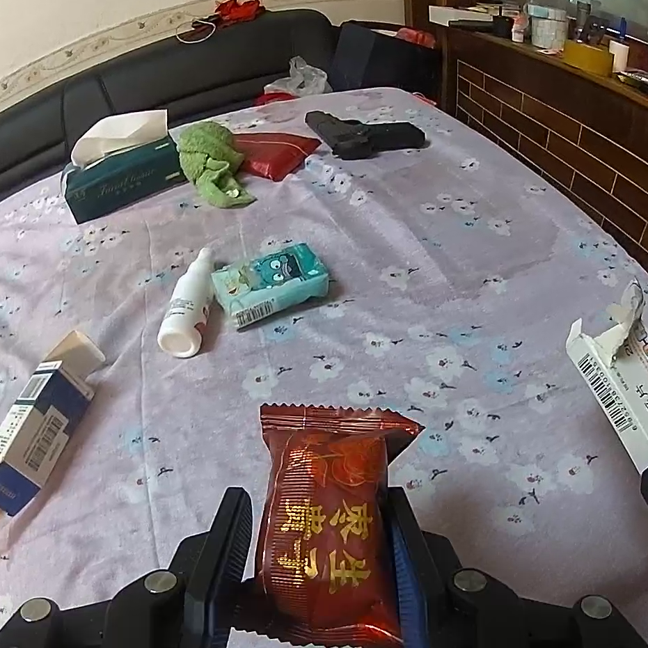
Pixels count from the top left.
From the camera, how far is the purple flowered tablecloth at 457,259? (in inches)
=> 12.3
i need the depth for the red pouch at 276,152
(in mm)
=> 427
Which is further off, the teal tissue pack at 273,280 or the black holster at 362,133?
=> black holster
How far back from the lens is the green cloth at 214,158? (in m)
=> 0.399
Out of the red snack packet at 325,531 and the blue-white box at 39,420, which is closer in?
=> red snack packet
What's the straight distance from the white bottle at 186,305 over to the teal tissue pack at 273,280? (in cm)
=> 6.3
